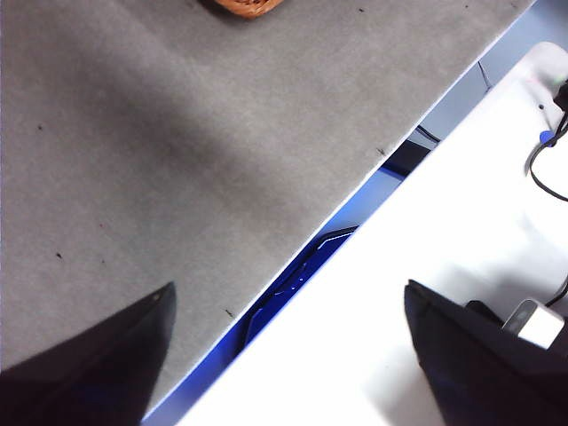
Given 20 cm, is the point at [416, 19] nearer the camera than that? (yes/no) no
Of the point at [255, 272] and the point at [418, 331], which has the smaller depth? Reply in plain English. For the point at [255, 272] versus the point at [418, 331], closer to the camera is the point at [418, 331].
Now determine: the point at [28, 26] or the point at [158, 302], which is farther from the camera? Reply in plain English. Of the point at [28, 26] and the point at [158, 302], the one sitting further away is the point at [28, 26].
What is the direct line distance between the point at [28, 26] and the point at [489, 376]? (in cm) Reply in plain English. The point at [489, 376] lies at a distance from the point at [28, 26] of about 48.0 cm.
